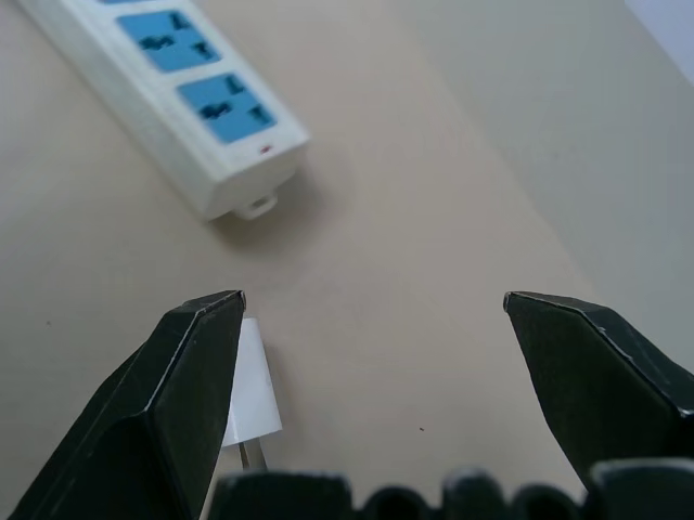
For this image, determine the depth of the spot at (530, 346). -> ~9.2 centimetres
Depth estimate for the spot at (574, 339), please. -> ~7.6 centimetres
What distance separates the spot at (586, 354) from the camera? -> ~7.3 centimetres
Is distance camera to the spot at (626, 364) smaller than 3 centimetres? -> Nope
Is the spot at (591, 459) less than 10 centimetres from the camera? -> Yep
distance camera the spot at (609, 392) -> ~6.7 centimetres
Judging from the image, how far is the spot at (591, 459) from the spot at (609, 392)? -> ~1.4 centimetres
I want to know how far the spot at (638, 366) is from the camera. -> ~6.3 centimetres
